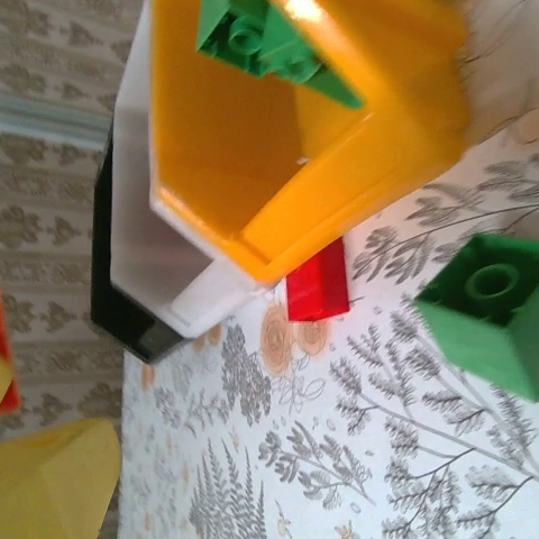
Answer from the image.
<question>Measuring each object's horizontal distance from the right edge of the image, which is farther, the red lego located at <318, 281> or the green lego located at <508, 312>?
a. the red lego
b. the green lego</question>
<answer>a</answer>
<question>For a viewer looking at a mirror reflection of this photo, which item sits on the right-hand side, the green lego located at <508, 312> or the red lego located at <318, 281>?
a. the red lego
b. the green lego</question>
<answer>a</answer>
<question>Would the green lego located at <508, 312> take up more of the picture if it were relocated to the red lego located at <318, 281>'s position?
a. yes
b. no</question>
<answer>b</answer>
